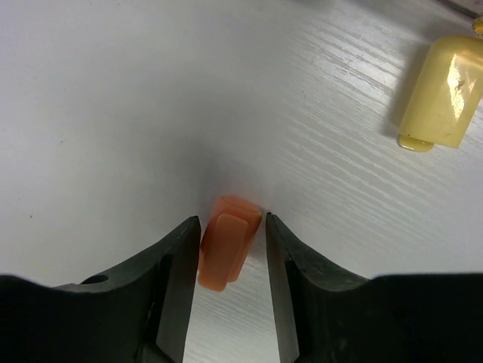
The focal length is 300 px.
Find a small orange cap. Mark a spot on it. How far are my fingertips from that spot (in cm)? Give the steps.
Where the fingertips would meet: at (232, 222), depth ≈ 14.9 cm
Small orange cap: at (227, 242), depth ≈ 13.9 cm
Ahead = object depth − fingertip depth = 13.9 − 14.9 = -1.0 cm
Right of the fingertips ≈ -0.2 cm
Down from the fingertips ≈ 0.8 cm
Straight-line distance = √(ahead² + right² + down²) = √((-1.0)² + (-0.2)² + 0.8²) = 1.3 cm
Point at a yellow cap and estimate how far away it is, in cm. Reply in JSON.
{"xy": [441, 91], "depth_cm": 11.4}
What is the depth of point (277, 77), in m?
0.133
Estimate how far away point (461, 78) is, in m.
0.111
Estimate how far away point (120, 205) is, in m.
0.156
